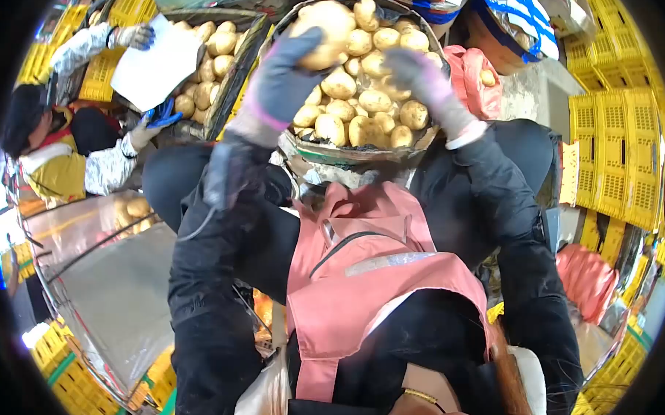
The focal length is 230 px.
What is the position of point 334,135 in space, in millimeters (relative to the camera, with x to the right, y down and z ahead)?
(4, -160, 482)

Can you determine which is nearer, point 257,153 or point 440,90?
point 257,153

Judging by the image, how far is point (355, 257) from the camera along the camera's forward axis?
0.37 metres

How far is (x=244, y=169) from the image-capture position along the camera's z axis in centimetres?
21.9

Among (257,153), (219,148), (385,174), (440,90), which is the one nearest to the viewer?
(219,148)

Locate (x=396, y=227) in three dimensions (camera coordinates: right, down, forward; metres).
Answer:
(0.129, 0.041, 0.441)

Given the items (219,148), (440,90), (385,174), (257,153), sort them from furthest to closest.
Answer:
(385,174) > (440,90) > (257,153) > (219,148)

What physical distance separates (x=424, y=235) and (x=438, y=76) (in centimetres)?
28.9

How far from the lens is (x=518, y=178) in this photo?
0.815 feet

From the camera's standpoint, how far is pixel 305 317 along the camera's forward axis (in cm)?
23.3

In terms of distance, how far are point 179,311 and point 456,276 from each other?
1.042 ft

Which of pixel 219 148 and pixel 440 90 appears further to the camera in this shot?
pixel 440 90

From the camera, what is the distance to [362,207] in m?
0.69

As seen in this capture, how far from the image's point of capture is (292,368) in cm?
17.2

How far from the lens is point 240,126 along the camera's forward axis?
21.9 cm

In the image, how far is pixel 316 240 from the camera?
1.435 feet

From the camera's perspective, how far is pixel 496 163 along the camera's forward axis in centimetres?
24.9

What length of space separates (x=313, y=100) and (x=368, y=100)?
14.1cm

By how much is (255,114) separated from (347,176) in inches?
21.91

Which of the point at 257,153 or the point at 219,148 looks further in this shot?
the point at 257,153

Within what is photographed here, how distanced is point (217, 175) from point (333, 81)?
43.1 centimetres

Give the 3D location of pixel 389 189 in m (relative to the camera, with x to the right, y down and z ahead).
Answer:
(0.149, -0.047, 0.574)

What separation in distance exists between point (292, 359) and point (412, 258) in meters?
0.20
